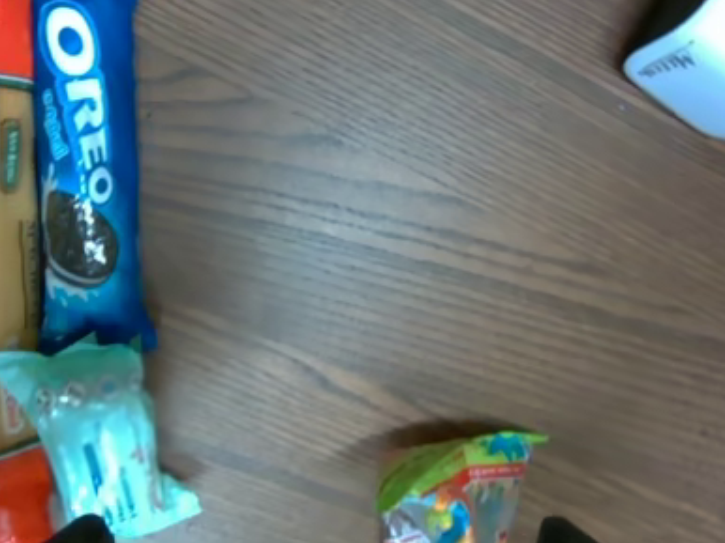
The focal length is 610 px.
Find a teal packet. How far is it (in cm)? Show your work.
Position in the image: (76, 387)
Opposite edges: (61, 352), (133, 536)
Span in pixels = √((133 - 61)² + (536 - 352)²) = 198 px
Physical span ≈ 10.6 cm
Depth = focal length · physical span / span in pixels = 610 · 10.6 / 198 = 32.7 cm
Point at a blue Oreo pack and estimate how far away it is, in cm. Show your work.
Position in the image: (89, 170)
Opposite edges: (38, 173), (138, 170)
Span in pixels = √((138 - 38)² + (173 - 170)²) = 100 px
Physical span ≈ 4.6 cm
Depth = focal length · physical span / span in pixels = 610 · 4.6 / 100 = 28.1 cm
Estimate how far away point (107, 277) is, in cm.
30.1
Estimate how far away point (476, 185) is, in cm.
35.8
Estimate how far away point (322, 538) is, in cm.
38.9
